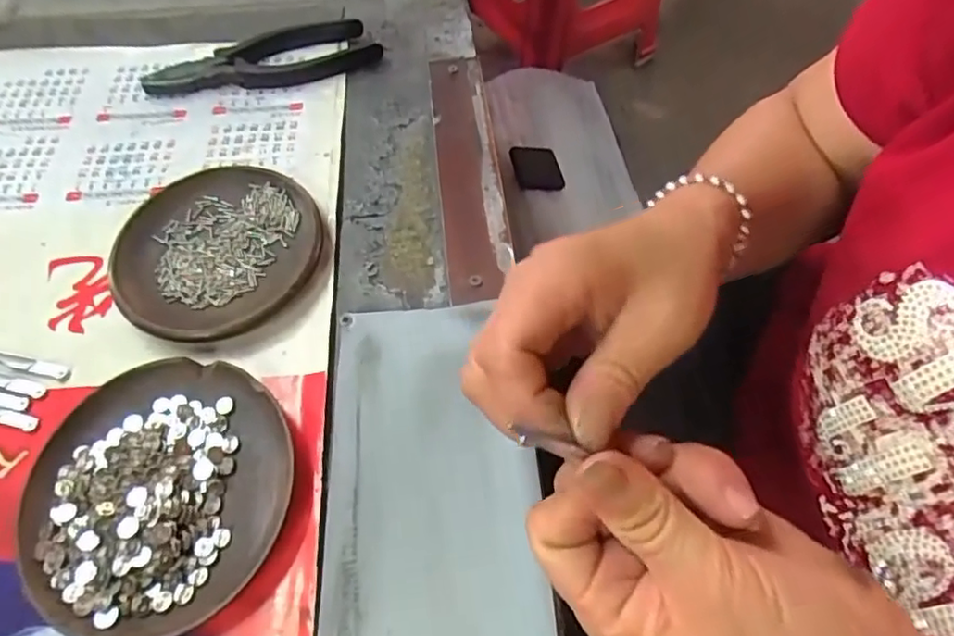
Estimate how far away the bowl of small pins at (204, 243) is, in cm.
35.0
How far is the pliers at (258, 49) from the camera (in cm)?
44.3
